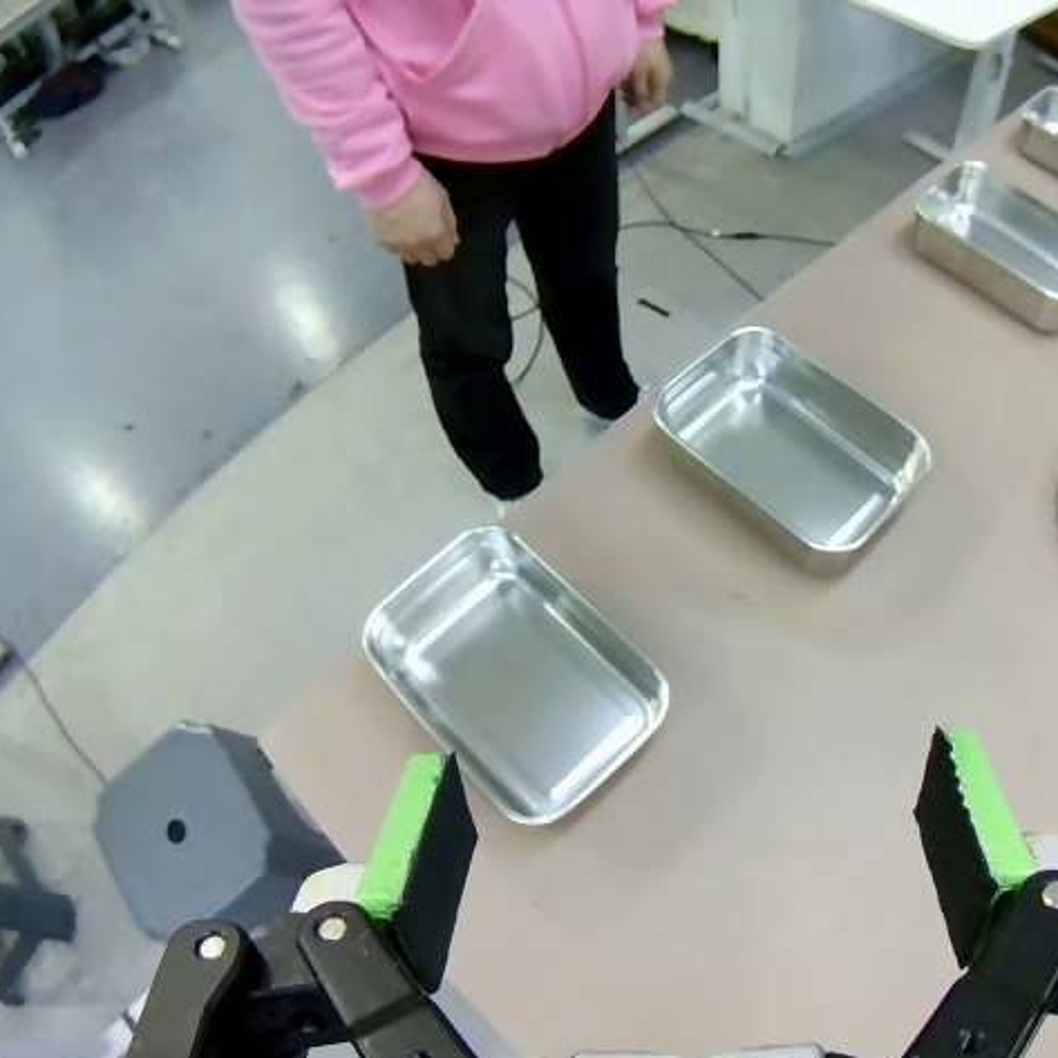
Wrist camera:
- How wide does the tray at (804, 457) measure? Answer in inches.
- Approximately 7.1 inches.
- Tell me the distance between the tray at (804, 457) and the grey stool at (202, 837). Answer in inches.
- Approximately 35.3 inches.
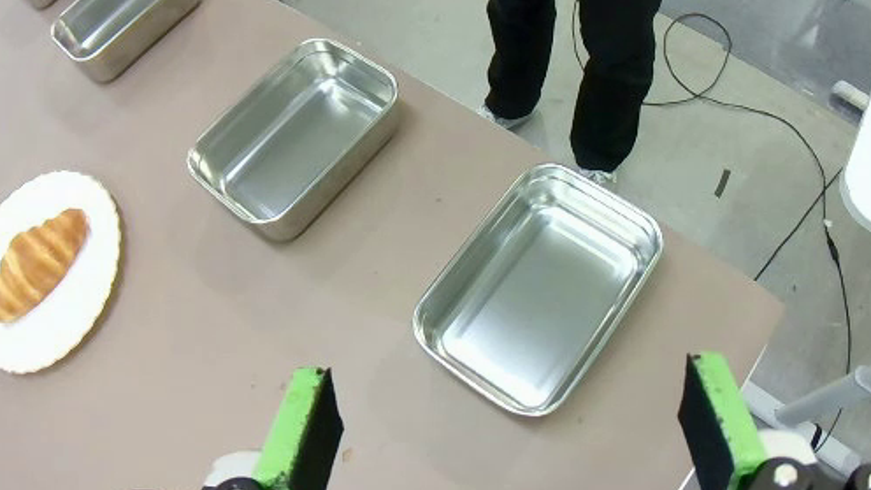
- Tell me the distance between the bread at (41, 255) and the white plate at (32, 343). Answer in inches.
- Approximately 3.4 inches.
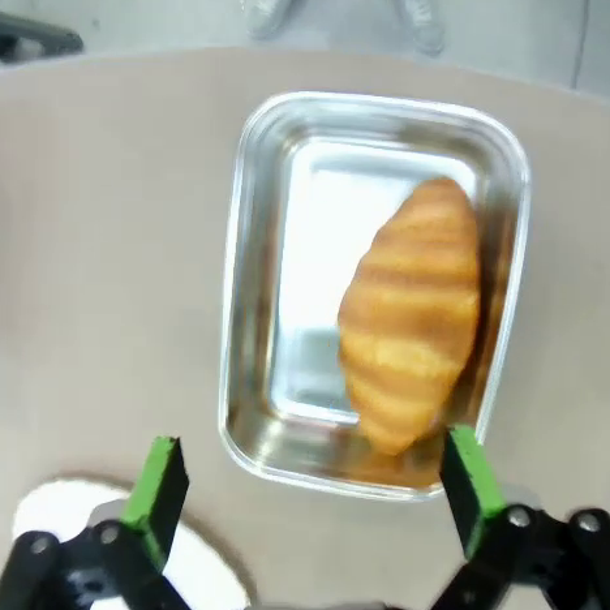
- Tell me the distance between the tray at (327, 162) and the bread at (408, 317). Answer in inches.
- Approximately 3.7 inches.
